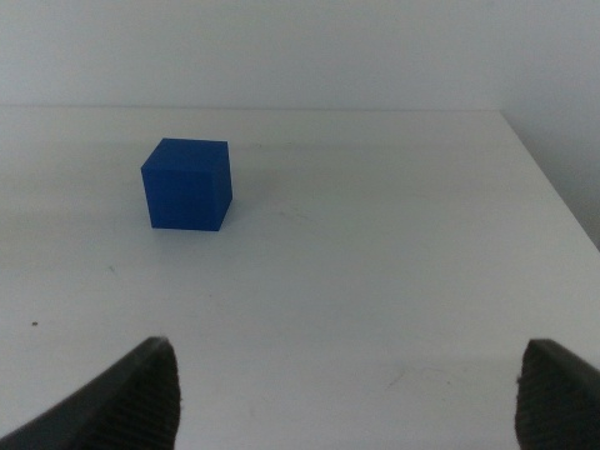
Prompt: Need depth of point 173,300 from the camera.
Response: It's 37.0 cm away.

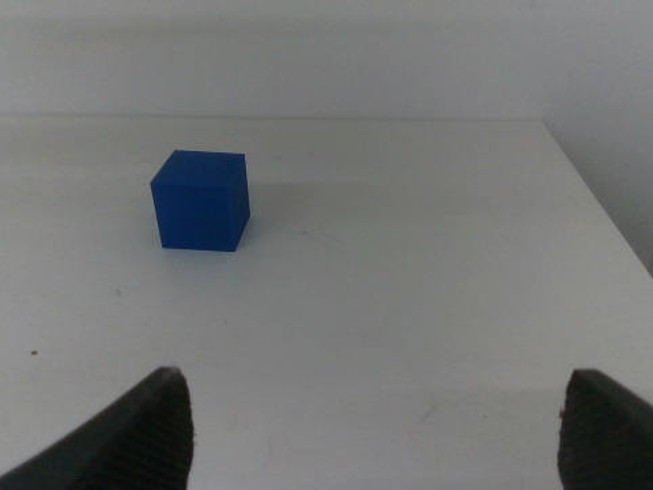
Prompt: Need depth of point 302,202 from the camera.
Response: It's 49.4 cm away.

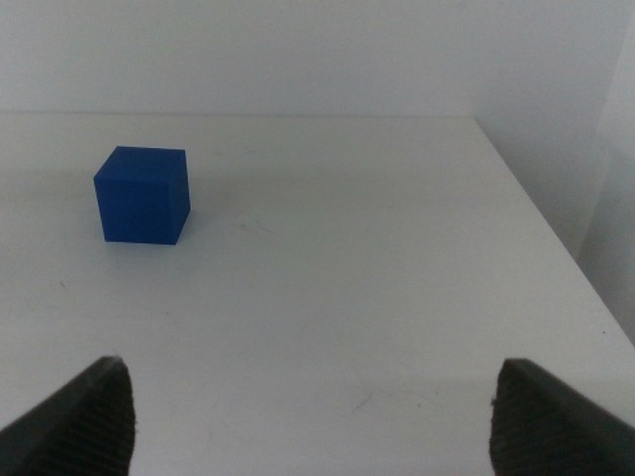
Prompt: Need depth of point 224,230 from the camera.
Response: It's 44.7 cm away.

